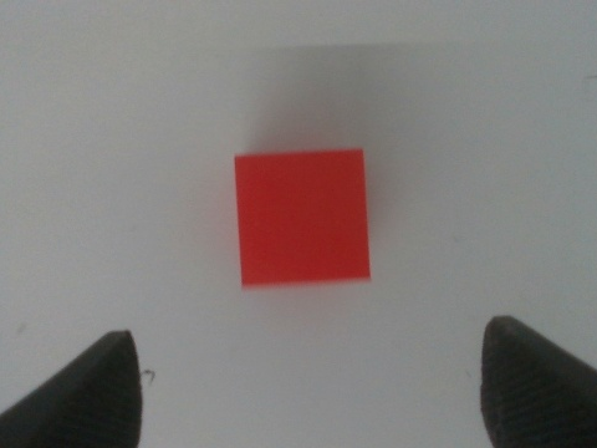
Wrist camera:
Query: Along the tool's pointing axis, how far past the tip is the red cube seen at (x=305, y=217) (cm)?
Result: Approx. 9.3 cm.
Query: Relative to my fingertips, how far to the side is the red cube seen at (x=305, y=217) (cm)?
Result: That's 0.1 cm left.
